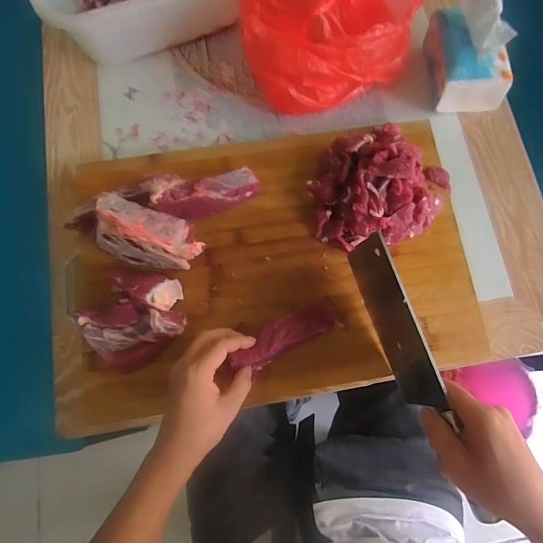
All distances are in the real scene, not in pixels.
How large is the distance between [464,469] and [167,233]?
0.384 m

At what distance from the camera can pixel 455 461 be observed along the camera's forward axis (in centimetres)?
31.4

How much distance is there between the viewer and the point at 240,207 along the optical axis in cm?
51.3

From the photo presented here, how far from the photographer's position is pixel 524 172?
1.779 ft

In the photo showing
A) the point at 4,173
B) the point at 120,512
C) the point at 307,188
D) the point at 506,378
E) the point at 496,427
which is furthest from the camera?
the point at 4,173

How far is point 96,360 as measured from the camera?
45.6 centimetres

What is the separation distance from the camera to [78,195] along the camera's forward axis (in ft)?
1.689

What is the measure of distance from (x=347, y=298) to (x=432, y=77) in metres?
0.373

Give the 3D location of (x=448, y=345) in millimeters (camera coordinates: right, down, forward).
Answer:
(220, 92, 449)

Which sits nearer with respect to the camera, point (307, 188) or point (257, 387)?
point (257, 387)

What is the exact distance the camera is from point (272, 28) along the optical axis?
0.506 m

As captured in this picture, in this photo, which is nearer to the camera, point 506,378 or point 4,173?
point 506,378

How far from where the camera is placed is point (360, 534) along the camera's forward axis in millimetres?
444

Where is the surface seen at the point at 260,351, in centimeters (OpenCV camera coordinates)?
(-1.2, 9.1, 42.7)

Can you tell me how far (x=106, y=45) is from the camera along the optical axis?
23.11 inches

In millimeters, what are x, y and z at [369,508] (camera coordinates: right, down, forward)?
(124, 299, 453)

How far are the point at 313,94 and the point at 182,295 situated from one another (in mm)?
329

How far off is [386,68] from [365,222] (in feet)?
0.846

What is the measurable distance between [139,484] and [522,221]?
582mm

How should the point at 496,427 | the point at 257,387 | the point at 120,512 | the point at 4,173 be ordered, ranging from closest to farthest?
1. the point at 496,427
2. the point at 120,512
3. the point at 257,387
4. the point at 4,173

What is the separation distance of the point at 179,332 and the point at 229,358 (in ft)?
0.261

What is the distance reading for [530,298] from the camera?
48.7 cm
